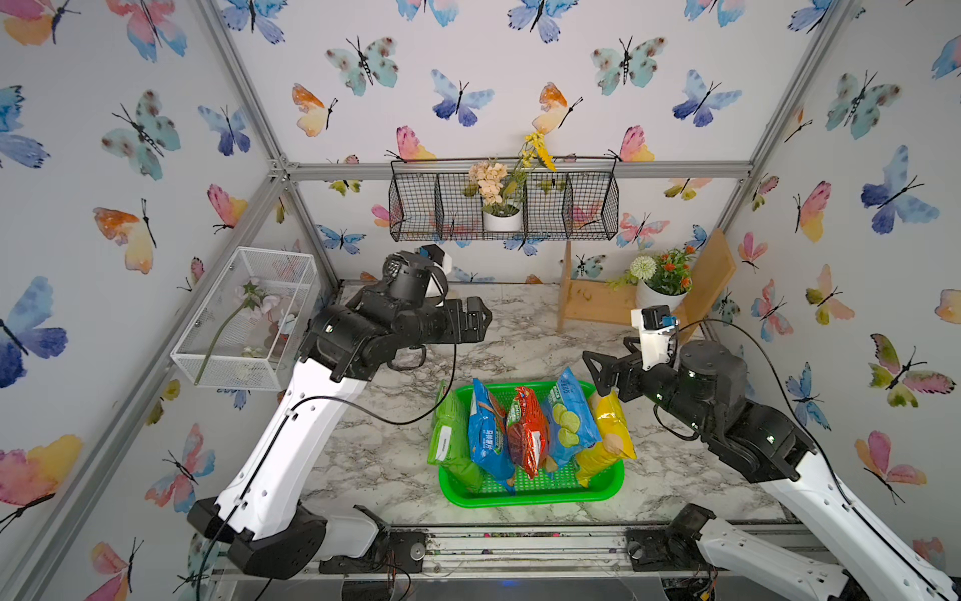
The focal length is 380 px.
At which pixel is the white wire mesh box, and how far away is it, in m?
(251, 333), 0.727 m
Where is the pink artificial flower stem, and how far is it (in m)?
(249, 298), 0.756 m
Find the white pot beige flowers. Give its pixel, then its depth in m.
(502, 207), 0.914 m
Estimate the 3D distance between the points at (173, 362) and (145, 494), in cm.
22.3
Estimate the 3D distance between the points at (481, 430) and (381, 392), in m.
0.383
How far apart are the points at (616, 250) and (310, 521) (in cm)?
102.1
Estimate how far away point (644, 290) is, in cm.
96.9
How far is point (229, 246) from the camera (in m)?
0.757
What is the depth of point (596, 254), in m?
1.169
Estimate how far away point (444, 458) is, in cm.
69.3
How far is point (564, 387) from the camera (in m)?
0.786
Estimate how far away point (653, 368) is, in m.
0.553
